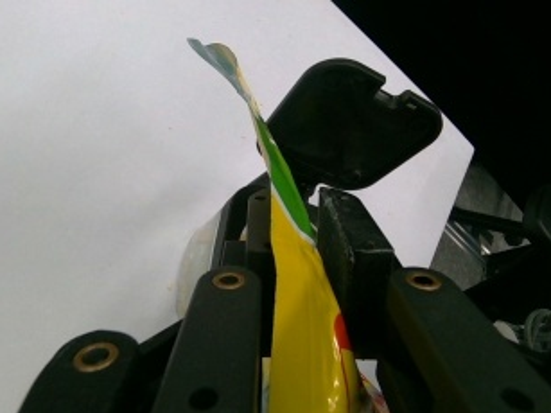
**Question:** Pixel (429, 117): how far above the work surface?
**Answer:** 15.7 cm.

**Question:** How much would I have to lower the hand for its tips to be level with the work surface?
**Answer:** 16.9 cm.

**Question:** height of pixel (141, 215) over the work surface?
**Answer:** 0.0 cm.

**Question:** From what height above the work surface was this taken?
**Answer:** 25.9 cm.

